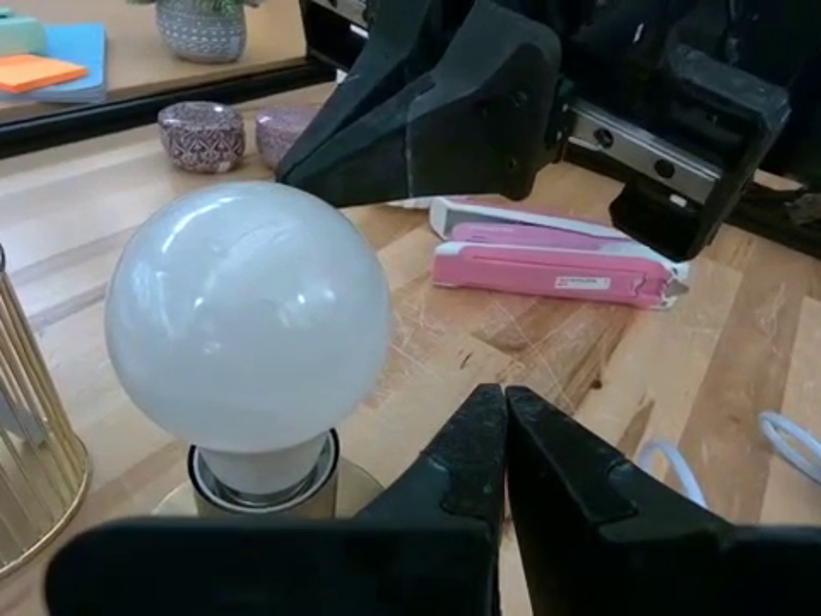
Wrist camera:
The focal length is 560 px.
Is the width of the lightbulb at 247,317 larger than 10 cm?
no
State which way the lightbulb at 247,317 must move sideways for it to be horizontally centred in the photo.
right
